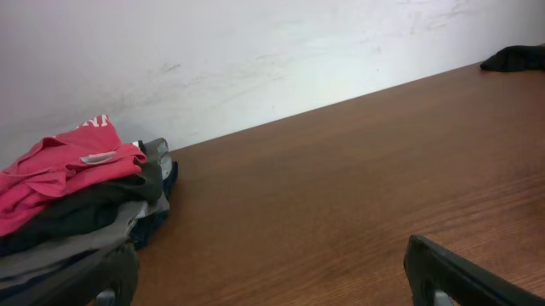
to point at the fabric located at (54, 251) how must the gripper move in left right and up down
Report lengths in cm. 24.3 to the left, 15.9 down
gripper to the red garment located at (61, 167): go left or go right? left
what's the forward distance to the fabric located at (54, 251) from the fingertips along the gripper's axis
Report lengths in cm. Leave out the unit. 15.3
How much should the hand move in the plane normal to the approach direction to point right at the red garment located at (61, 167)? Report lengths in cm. 25.2 to the left, 8.6 down
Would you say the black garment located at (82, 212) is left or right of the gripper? left
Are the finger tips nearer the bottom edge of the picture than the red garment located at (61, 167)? yes
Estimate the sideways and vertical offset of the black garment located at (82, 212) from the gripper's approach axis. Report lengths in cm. 22.2 to the left, 13.0 down
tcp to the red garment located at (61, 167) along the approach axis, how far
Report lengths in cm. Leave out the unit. 21.4
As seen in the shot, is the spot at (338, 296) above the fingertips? no
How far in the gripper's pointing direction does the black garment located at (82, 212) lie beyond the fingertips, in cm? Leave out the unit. 18.5
